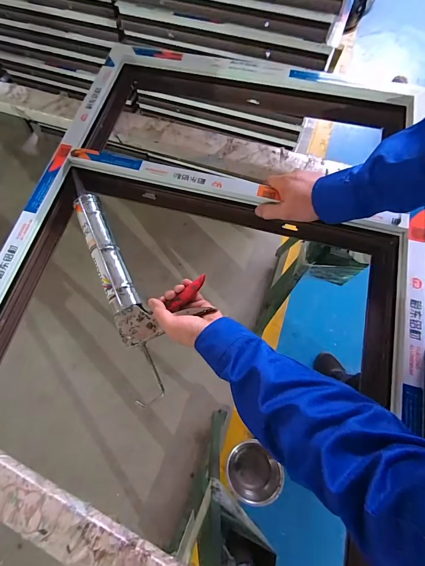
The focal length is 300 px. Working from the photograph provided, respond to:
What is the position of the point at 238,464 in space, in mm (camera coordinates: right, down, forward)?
(85, 691, 1144)

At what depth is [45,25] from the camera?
1075 millimetres

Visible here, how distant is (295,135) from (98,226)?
2.948 ft

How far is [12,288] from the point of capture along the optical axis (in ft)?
1.546

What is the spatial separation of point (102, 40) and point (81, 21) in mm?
86

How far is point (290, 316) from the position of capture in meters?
1.378

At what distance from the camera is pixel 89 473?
1051mm

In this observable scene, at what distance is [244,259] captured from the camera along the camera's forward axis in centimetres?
145.0

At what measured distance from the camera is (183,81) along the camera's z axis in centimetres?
68.9

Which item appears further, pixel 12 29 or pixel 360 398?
pixel 12 29

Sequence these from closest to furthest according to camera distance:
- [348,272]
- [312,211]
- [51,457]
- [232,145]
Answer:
[312,211] < [232,145] < [348,272] < [51,457]

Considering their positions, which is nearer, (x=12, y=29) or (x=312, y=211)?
(x=312, y=211)

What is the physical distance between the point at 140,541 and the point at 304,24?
1178mm

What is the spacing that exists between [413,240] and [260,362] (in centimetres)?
32.7

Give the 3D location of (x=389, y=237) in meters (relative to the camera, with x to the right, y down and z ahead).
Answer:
(0.298, -0.078, 0.570)

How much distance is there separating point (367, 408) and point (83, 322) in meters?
1.231

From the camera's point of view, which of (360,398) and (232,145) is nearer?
(360,398)

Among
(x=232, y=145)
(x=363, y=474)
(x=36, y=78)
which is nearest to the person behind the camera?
(x=363, y=474)

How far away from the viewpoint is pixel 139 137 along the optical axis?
0.658 metres

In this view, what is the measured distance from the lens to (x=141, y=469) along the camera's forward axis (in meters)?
1.107

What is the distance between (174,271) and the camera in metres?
1.450

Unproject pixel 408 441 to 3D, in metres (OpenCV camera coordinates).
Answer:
(0.185, 0.154, 0.317)

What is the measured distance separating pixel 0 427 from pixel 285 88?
4.394 ft
